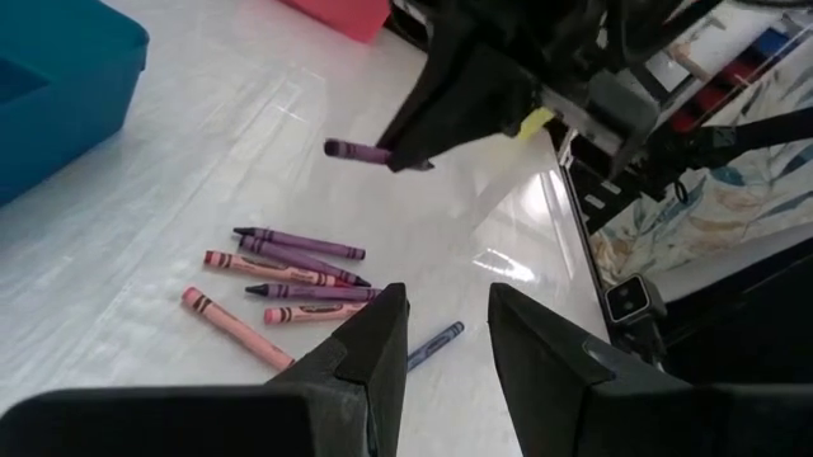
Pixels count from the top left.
What forward distance along the gripper's pointing direction separates the fingertips from the purple crayon near (252,243)? I need it in centimeters. Approx. 14.6 cm.
Test item: indicate whether the purple crayon near (252,243) is located left or right of the gripper. My answer: left.
To have my jaws aim straight at the blue crayon near (430,348), which way in my camera view: up or down? Shift down.
Does the TCP fall short of the blue crayon near (430,348) after 30 cm along its heading? Return a boolean. False
